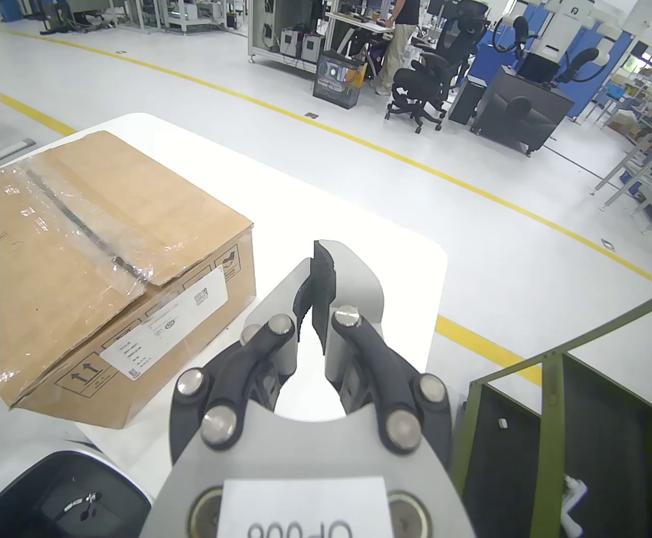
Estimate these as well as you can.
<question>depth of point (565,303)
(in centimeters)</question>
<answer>Approximately 131.4 centimeters.</answer>
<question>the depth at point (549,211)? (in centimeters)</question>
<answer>Approximately 182.9 centimeters.</answer>
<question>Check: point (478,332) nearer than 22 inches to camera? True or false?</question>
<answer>False.</answer>
